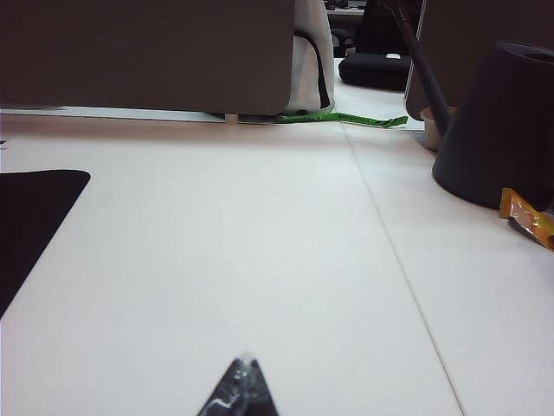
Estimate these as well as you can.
| the surface at (409, 278) depth | 357 mm |
| the surface at (416, 324) / the surface at (165, 302) distance | 199 mm |
| line length the surface at (245, 117) to the surface at (127, 164) | 256 mm |
| depth of the surface at (165, 302) | 316 mm |
| the surface at (416, 324)/the surface at (245, 117) closer to camera | The surface at (416, 324) |
